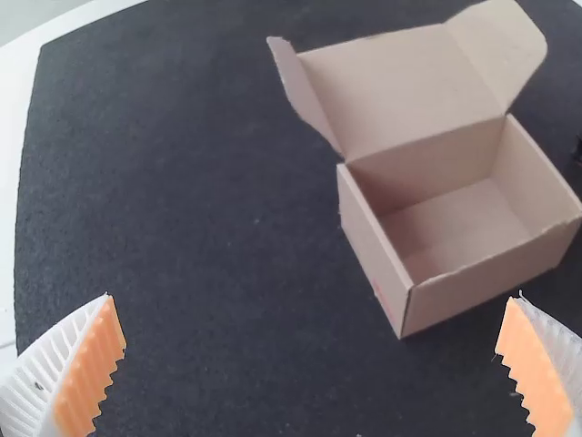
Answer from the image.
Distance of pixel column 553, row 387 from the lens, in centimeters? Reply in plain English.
9.0 cm, roughly.
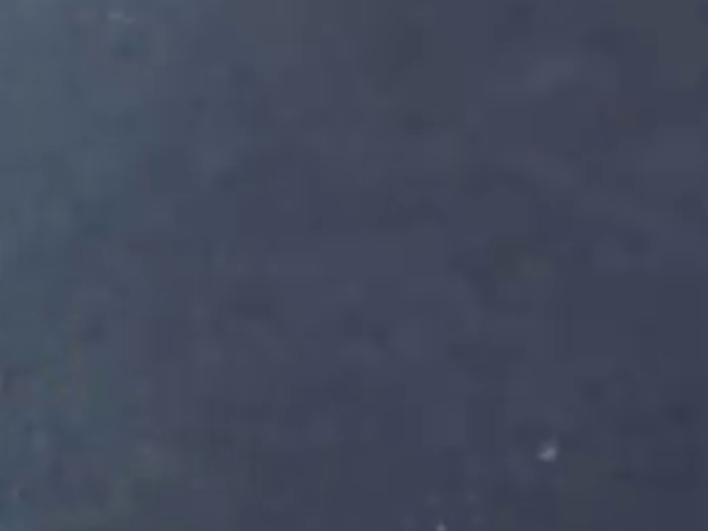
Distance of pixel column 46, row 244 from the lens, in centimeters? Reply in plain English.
45.5 cm, roughly.
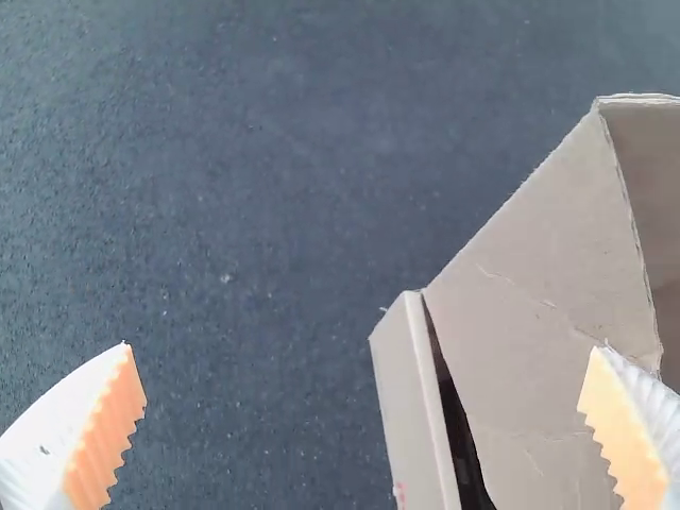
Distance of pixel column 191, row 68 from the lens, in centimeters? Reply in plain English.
32.7 cm, roughly.
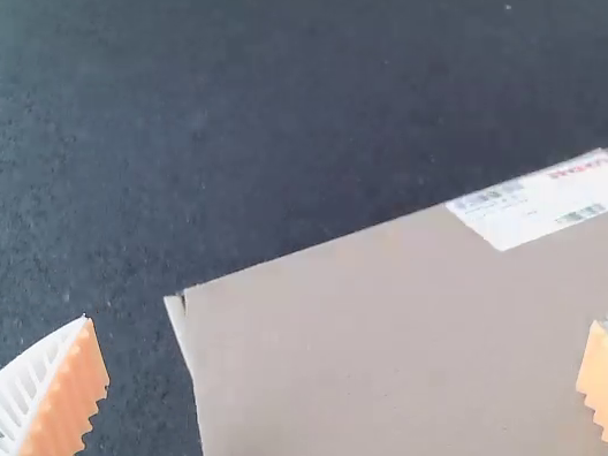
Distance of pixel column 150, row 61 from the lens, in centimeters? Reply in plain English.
34.0 cm, roughly.
